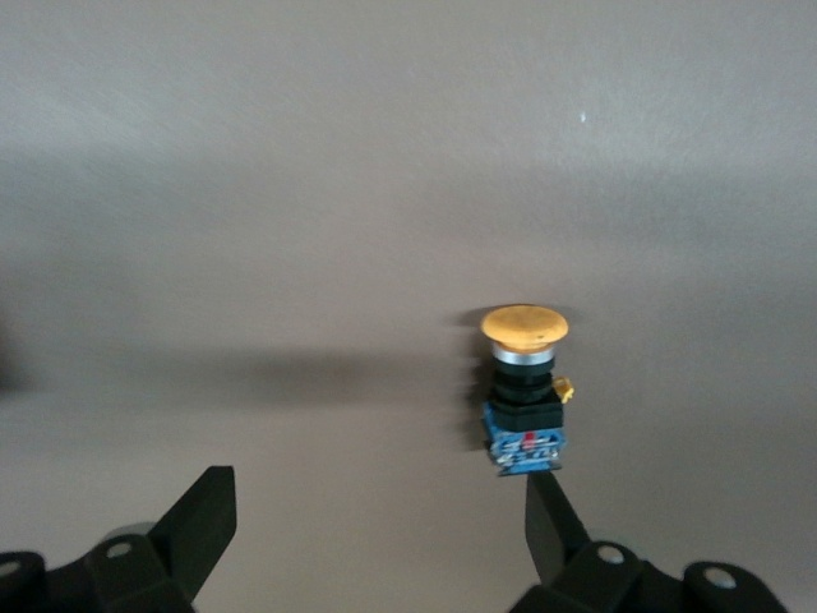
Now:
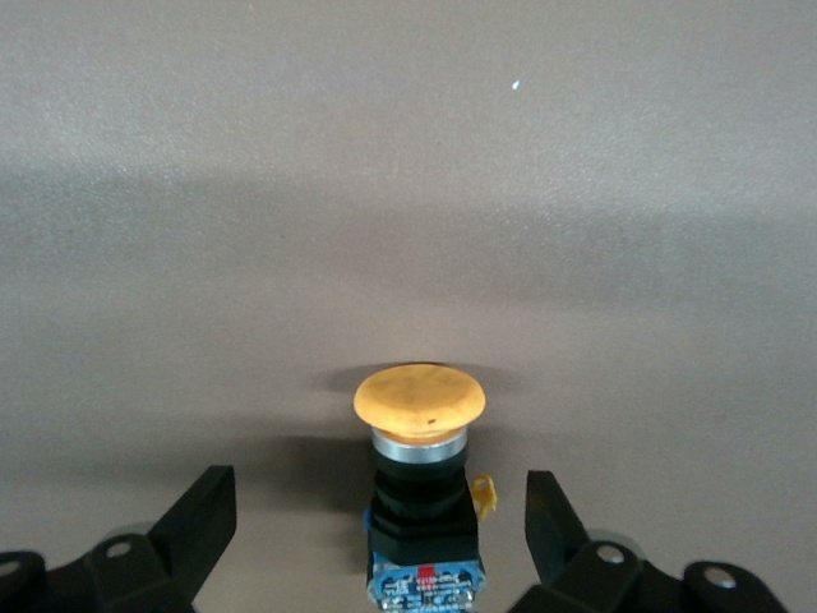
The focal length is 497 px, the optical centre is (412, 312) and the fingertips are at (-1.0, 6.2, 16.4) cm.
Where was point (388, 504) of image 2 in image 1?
[502, 393]
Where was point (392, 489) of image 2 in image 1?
[506, 384]
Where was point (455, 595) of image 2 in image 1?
[546, 451]
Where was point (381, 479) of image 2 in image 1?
[497, 378]
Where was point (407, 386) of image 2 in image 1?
[516, 318]
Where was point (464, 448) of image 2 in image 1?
[553, 357]
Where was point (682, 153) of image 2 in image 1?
[696, 128]
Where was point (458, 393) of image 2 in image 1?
[552, 321]
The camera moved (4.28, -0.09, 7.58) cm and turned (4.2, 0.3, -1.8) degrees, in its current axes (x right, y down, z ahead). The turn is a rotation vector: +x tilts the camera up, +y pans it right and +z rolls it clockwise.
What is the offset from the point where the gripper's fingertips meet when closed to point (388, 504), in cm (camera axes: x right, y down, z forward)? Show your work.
Same point in image 1: (502, 393)
Lens distortion: small
Corrected for the turn = (502, 393) rotated by (-4.2, -0.3, 1.8) degrees = (497, 434)
Parallax in x = 497 - 388 = 109 px
Pixels from centre = 497 - 412 = 85 px
Depth = (focal length * move right - pixels from centre * move ahead) / parallax = (497 * 4.28 - 85 * 7.58) / 109 = (2127.16 - 644.3) / 109 = 1482.86 / 109 = 13.6 cm
Right of the camera = (x - centre x) * depth / focal length = (388 - 412) * 13.6 / 497 = -0.7 cm
Down from the camera = (y - centre y) * depth / focal length = (504 - 312) * 13.6 / 497 = 5.3 cm
From the fingertips = (right, down, depth) - fingertips = (-0.7, 5.3, 13.6) - (-1.0, 6.2, 16.4) = (0.3, -0.9, -2.8) cm
Between the fingers? maybe
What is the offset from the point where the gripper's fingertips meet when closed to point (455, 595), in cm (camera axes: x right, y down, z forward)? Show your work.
Same point in image 1: (546, 451)
Lens distortion: small
Corrected for the turn = (546, 451) rotated by (-4.2, -0.3, 1.8) degrees = (541, 495)
Parallax in y = 495 - 595 = -100 px
Pixels from centre = 495 - 312 = 183 px
Depth = (focal length * move down - pixels from centre * move ahead) / parallax = (497 * (-0.09) - 183 * 7.58) / (-100) = (-44.73 - 1387.14) / (-100) = -1431.87 / (-100) = 14.3 cm
Right of the camera ~ 1.2 cm
Down from the camera ~ 8.3 cm
From the fingertips = (right, down, depth) - fingertips = (1.2, 8.3, 14.3) - (-1.0, 6.2, 16.4) = (2.2, 2.1, -2.1) cm
Between the fingers? no
